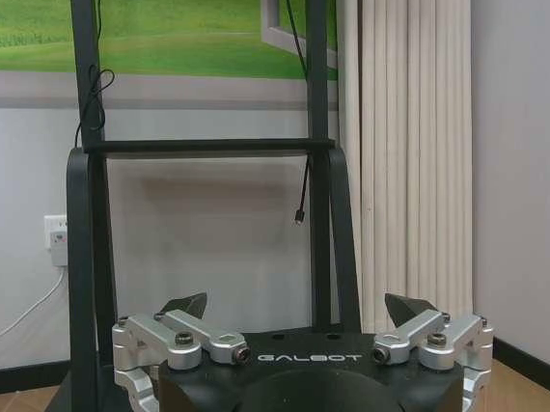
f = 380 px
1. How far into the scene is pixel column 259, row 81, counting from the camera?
102.2 centimeters
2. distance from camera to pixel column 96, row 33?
81.3 centimeters
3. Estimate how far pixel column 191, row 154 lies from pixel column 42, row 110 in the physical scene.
41.9 centimeters
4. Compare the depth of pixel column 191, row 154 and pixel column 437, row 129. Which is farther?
pixel column 437, row 129
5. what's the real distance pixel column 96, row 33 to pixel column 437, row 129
86.2 centimeters
